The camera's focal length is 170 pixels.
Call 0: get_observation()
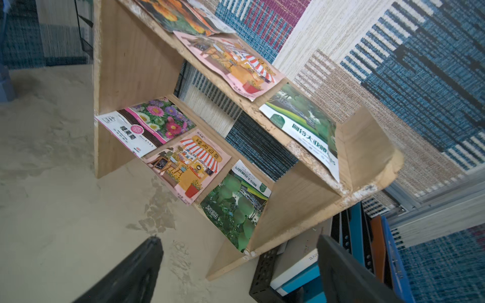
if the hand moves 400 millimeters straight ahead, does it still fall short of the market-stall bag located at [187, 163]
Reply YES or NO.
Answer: NO
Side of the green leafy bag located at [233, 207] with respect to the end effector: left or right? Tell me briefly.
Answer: The green leafy bag located at [233, 207]? left.
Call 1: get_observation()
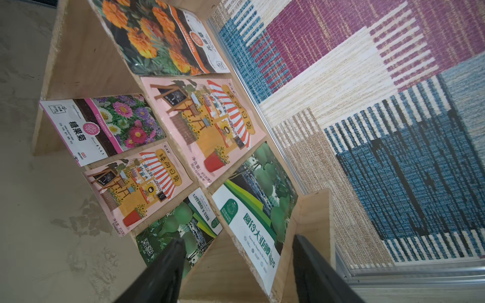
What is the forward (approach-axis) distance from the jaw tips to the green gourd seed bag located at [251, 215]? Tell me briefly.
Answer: Looks like 85 millimeters.
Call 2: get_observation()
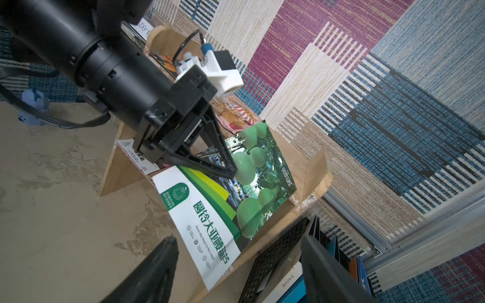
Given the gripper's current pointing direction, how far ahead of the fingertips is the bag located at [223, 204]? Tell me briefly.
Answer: 80 millimeters more.
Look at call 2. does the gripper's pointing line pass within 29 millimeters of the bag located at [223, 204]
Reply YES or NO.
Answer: NO
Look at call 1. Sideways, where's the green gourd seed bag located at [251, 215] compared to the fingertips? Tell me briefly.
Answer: Maybe 13 millimeters right.
